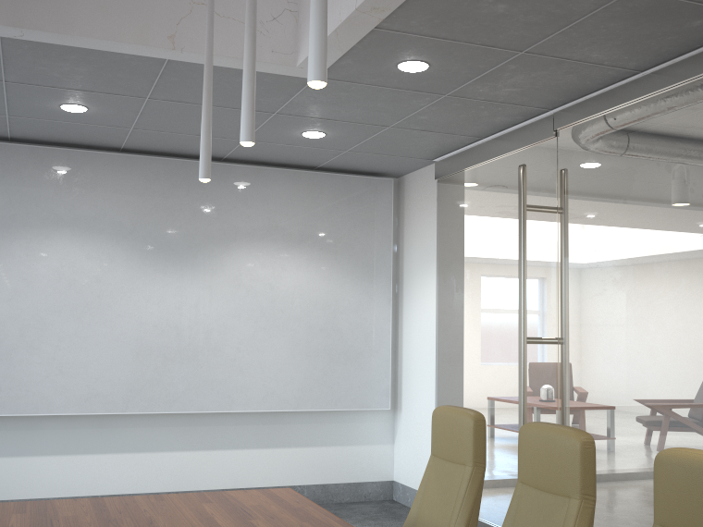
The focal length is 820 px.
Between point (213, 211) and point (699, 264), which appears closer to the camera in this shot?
point (699, 264)

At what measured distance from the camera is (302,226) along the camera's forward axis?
27.7 feet

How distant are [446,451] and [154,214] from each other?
187 inches

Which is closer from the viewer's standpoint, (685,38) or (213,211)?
(685,38)

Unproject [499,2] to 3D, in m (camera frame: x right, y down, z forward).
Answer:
(0.77, -1.37, 4.31)

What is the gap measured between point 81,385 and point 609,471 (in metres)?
4.68

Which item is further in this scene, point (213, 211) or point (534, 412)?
point (213, 211)

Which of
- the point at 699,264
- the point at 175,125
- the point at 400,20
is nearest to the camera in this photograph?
the point at 400,20

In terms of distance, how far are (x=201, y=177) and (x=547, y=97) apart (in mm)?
2713

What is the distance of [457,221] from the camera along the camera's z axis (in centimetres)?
773

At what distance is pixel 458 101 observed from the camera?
612cm

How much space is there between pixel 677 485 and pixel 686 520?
11 centimetres

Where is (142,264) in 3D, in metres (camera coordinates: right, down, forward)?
(-2.00, 0.01, 7.84)

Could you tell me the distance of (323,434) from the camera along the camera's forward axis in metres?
8.58

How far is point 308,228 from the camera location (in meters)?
8.47

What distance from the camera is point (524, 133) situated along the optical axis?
671 cm

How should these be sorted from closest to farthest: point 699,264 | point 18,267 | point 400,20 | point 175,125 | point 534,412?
point 400,20, point 699,264, point 534,412, point 175,125, point 18,267

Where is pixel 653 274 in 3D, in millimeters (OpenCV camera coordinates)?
(1934, 68, 5269)

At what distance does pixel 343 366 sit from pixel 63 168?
3372 mm

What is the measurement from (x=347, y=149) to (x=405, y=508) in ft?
12.1

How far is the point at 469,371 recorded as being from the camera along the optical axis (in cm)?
739

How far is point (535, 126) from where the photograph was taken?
21.5 ft

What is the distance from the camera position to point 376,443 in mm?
8795
